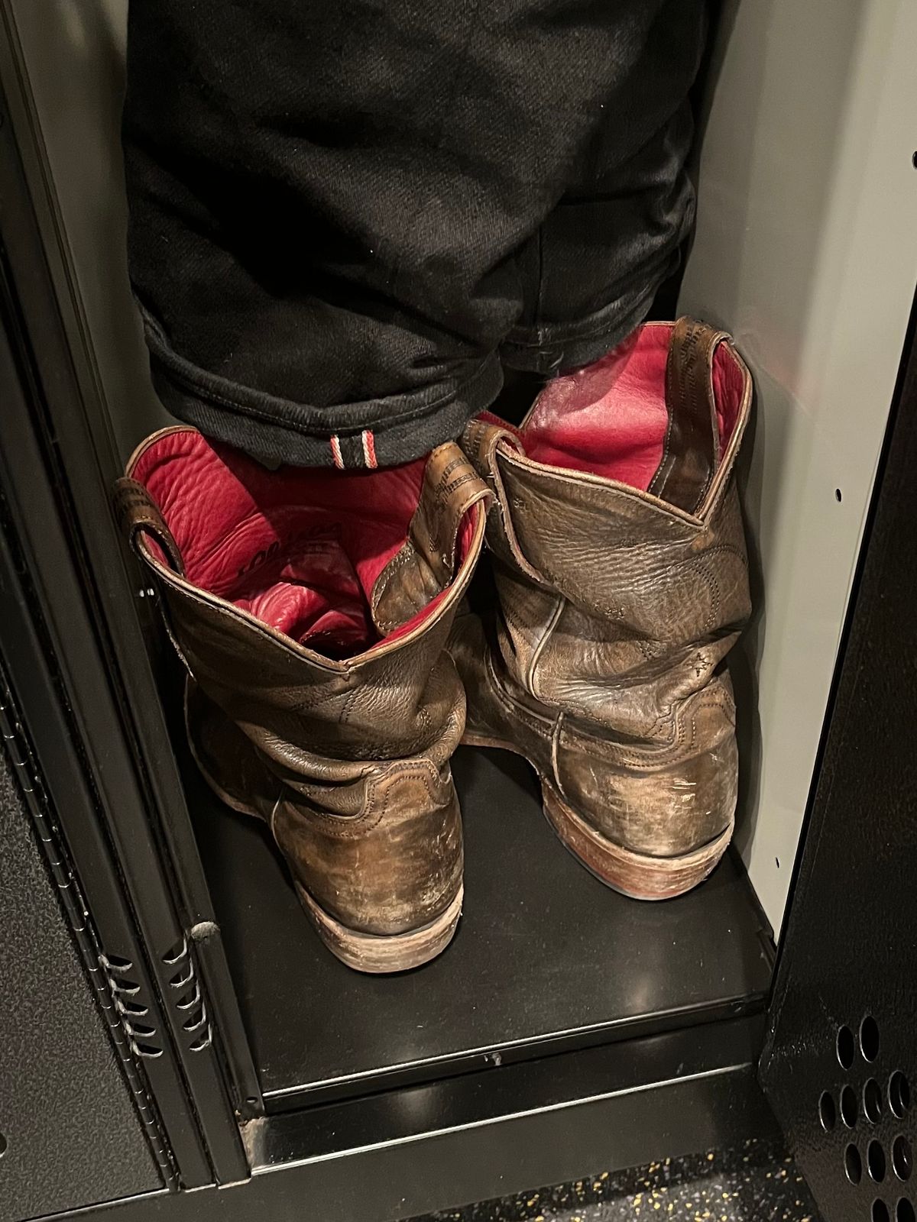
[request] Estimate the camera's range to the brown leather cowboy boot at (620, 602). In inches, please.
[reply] 29.0 inches
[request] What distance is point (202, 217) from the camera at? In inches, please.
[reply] 25.2 inches
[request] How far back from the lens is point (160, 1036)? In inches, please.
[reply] 26.8 inches
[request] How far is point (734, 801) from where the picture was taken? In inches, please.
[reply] 31.8 inches
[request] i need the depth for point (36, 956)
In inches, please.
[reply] 25.1 inches
